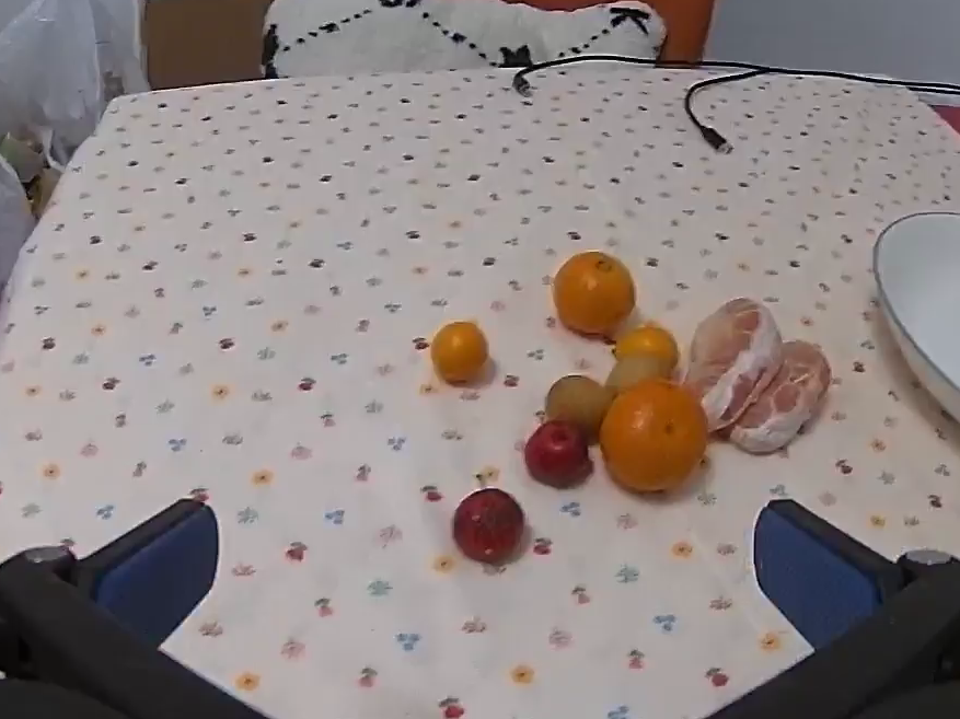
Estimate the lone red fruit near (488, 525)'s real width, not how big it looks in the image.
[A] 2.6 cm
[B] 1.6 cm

[A]

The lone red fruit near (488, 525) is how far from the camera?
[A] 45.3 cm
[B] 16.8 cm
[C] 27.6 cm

[C]

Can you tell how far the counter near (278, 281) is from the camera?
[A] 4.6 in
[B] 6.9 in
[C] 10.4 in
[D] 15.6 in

[D]

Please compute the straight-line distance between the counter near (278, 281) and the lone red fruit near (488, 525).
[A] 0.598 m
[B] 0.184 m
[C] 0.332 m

[B]

